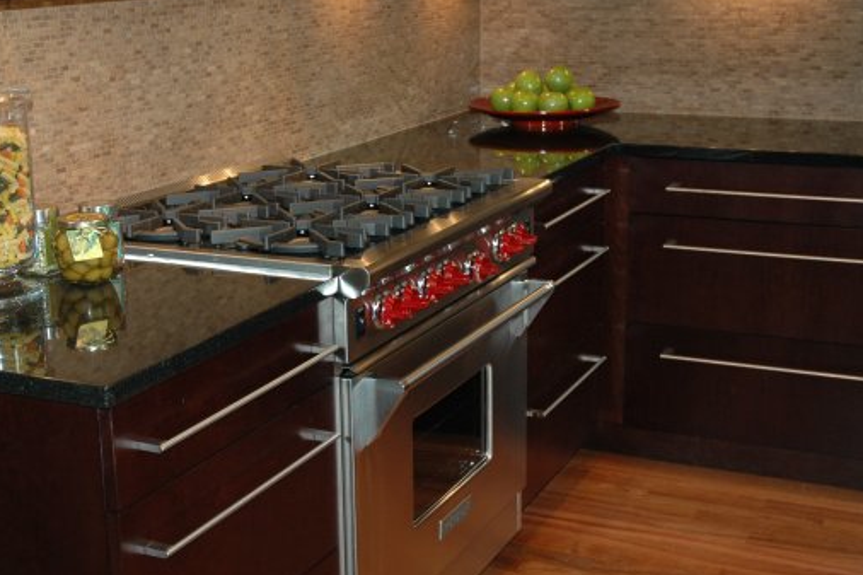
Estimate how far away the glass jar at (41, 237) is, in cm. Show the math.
Endpoints: (42, 205), (42, 276)
Real size ≈ 12.2 cm
Size in the image = 276 - 205 = 71 px
Focal length ≈ 1390 px
Depth = focal length · real size / size in the image = 1390 · 12.2 / 71 = 238.8 cm
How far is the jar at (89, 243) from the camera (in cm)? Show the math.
Endpoints: (87, 211), (87, 285)
Real size ≈ 12.4 cm
Size in the image = 285 - 211 = 74 px
Depth = focal length · real size / size in the image = 1390 · 12.4 / 74 = 232.9 cm
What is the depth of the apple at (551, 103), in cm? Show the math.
Endpoints: (537, 102), (568, 102)
Real size ≈ 9.1 cm
Size in the image = 568 - 537 = 31 px
Depth = focal length · real size / size in the image = 1390 · 9.1 / 31 = 408.0 cm
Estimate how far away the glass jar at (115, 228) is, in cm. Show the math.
Endpoints: (79, 204), (122, 262)
Real size ≈ 12.6 cm
Size in the image = √((122 - 79)² + (262 - 204)²) = 72 px
Depth = focal length · real size / size in the image = 1390 · 12.6 / 72 = 243.2 cm
